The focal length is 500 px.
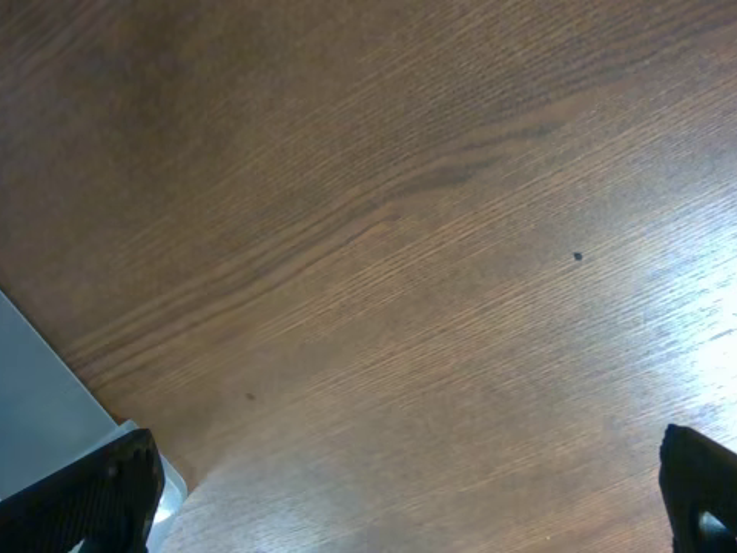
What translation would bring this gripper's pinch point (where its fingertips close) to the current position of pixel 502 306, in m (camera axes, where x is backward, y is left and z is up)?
(-0.195, -0.074, 0.017)

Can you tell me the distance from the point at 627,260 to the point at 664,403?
95mm

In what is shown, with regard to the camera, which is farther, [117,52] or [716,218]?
[117,52]

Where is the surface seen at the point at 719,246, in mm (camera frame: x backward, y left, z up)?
(-261, -194, 17)

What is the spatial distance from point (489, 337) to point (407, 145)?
4.81 inches

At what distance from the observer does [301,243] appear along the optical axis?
29.8 centimetres

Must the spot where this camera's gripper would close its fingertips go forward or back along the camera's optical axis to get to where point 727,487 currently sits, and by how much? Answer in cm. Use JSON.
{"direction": "back", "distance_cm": 2.5}

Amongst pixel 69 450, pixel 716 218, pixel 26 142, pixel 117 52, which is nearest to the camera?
pixel 716 218

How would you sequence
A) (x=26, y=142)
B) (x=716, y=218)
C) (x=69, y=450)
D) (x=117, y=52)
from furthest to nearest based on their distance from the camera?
1. (x=69, y=450)
2. (x=26, y=142)
3. (x=117, y=52)
4. (x=716, y=218)

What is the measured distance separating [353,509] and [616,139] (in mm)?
288

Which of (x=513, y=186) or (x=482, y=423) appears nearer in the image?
(x=513, y=186)

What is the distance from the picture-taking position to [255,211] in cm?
29.7

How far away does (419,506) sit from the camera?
1.108 feet

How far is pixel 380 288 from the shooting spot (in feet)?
0.98

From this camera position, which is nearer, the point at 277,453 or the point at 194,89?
the point at 194,89

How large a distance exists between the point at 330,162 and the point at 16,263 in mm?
219

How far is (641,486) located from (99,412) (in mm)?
366

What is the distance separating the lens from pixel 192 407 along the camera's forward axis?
1.124 feet

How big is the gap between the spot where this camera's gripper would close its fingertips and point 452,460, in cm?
25.0

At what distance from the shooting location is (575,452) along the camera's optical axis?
309 millimetres

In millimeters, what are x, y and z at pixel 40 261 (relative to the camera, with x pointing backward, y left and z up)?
(-329, 209, 9)

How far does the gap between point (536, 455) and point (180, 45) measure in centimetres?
32.3

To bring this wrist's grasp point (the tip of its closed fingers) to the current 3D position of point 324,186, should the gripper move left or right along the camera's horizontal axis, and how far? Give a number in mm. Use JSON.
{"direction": "left", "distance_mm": 30}

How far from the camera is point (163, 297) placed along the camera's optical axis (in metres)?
0.32

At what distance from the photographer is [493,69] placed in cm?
25.5

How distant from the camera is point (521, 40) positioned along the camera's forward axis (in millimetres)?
249

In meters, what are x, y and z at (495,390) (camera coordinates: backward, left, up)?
(-0.305, -0.079, -0.071)
